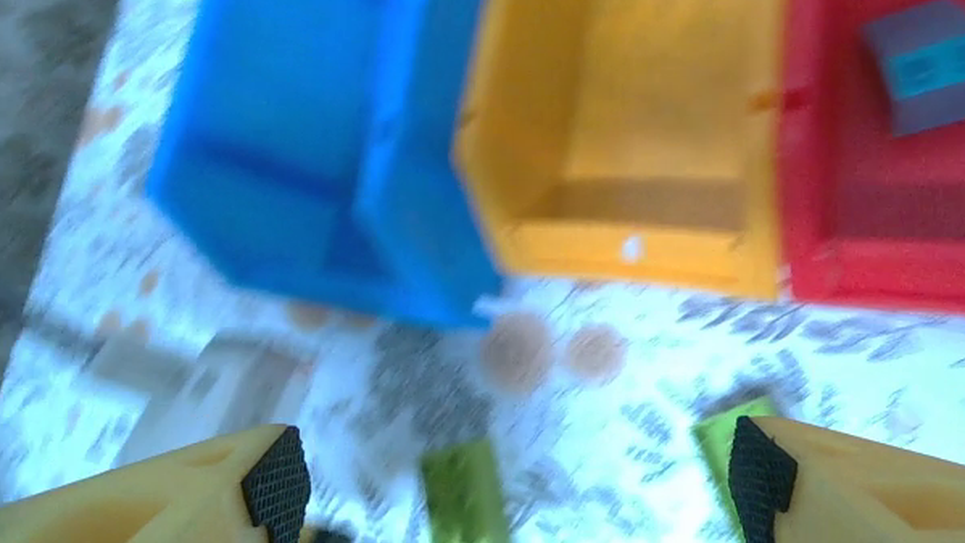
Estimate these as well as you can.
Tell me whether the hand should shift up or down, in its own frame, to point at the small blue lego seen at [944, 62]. up
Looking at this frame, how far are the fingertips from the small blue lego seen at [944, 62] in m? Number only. 0.202
